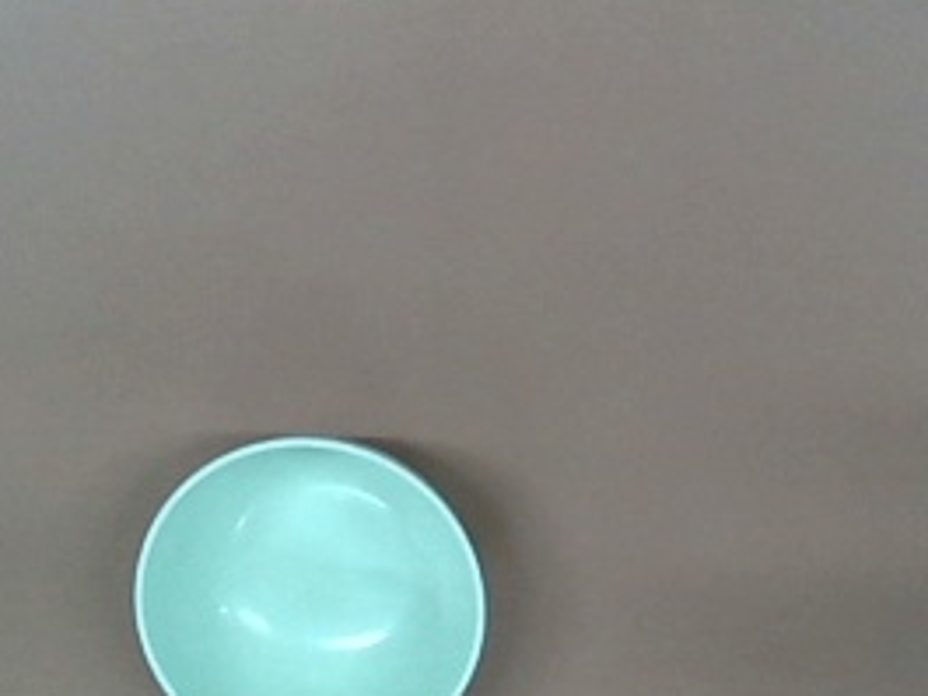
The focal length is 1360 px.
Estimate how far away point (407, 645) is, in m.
0.554
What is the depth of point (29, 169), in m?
0.546
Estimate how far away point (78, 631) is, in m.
0.583
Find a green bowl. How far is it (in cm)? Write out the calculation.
Location: (313, 599)
Edges: (138, 603), (481, 603)
Size in the image = 481 - 138 = 343 px
Physical size ≈ 13.4 cm
Distance = focal length * physical size / size in the image = 1360 * 13.4 / 343 = 53.1 cm
